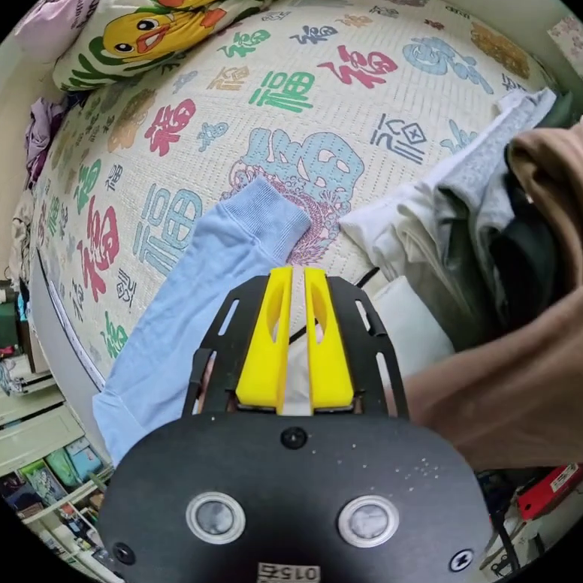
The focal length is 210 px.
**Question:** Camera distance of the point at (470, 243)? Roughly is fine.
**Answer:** About 15 centimetres.

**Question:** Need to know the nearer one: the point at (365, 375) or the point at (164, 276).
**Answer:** The point at (365, 375).

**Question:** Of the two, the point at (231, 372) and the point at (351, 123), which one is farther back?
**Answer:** The point at (351, 123).

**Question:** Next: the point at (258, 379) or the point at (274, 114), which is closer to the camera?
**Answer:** The point at (258, 379).

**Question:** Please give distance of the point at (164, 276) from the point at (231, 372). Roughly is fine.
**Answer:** About 37 centimetres.

